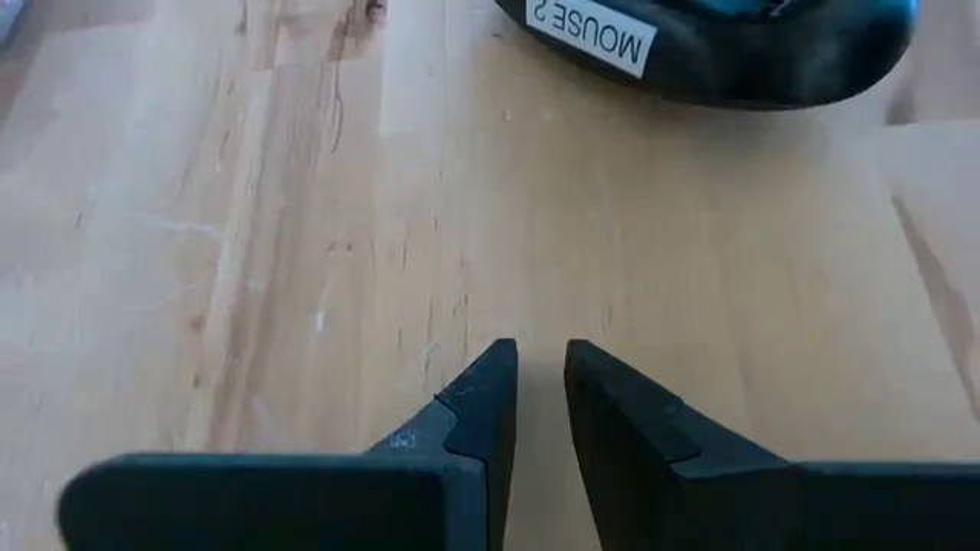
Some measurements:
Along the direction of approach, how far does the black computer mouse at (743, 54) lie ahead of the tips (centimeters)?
It's 1.9 centimeters.
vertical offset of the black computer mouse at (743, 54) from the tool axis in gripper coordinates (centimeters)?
It's 6.5 centimeters up.
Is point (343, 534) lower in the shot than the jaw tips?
Yes.
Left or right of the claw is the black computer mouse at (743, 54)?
Right.
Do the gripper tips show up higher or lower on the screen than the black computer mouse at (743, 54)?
The gripper tips are lower in the photo.
